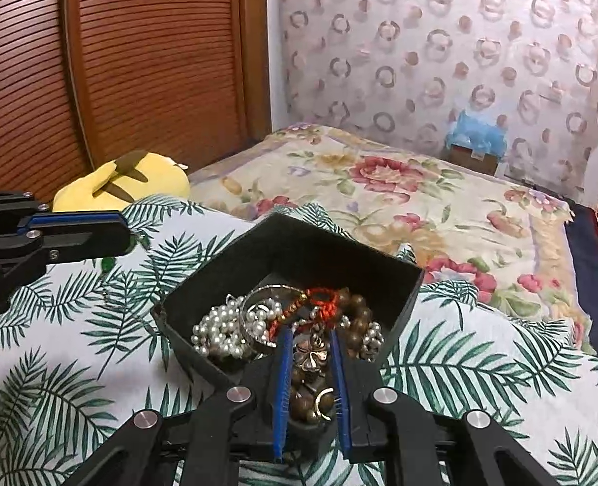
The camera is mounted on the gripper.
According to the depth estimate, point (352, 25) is 62.4 in from the camera.
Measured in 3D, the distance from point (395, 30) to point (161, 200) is 72.7 in.
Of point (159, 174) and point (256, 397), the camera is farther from point (159, 174).
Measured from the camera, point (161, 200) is 15.6 in away.
